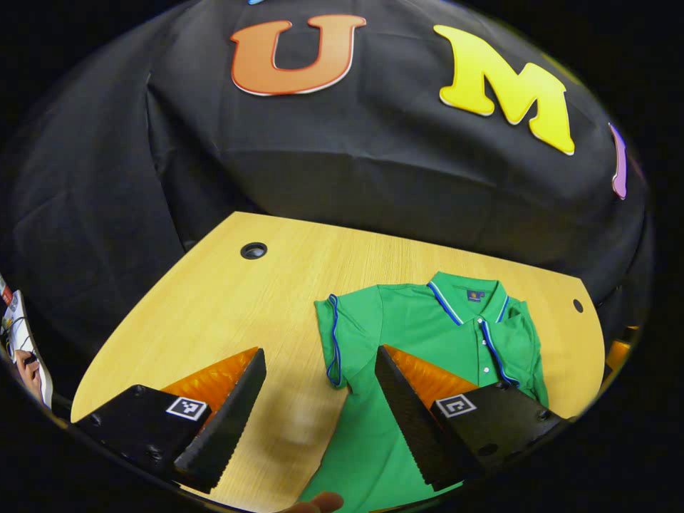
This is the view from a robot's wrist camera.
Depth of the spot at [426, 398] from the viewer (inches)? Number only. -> 3.2
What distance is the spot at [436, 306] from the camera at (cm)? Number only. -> 33.8
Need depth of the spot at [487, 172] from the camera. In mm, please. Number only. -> 345
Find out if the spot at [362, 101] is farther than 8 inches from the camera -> yep
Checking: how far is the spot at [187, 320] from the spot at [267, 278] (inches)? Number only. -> 6.0
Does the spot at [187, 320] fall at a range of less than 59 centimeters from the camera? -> yep
